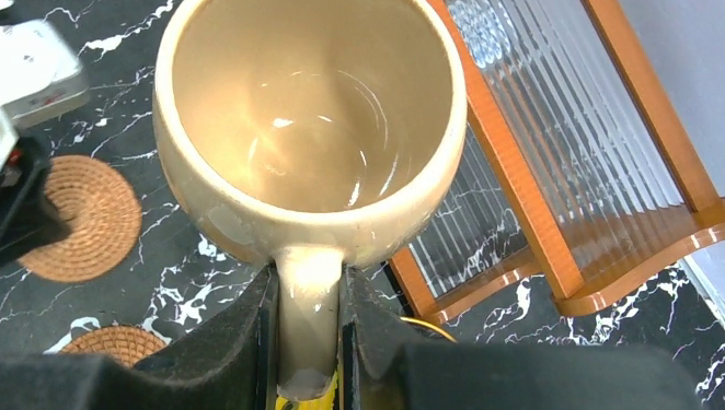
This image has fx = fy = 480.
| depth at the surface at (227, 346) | 0.079 m |
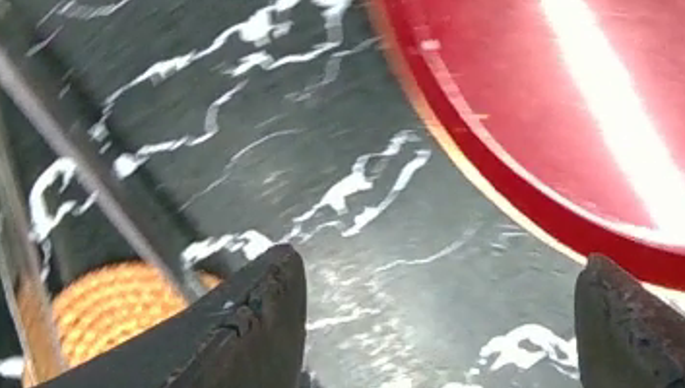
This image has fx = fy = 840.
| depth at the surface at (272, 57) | 0.300 m |
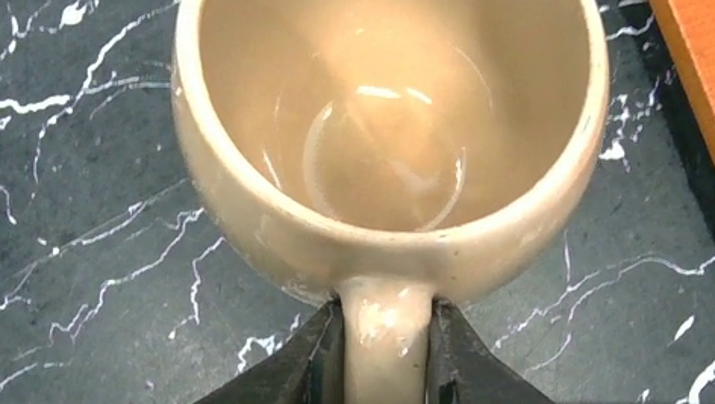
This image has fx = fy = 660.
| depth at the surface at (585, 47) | 0.134 m |
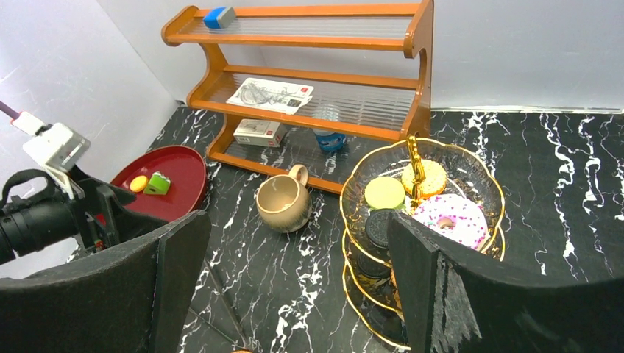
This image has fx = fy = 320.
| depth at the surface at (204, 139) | 0.878 m |
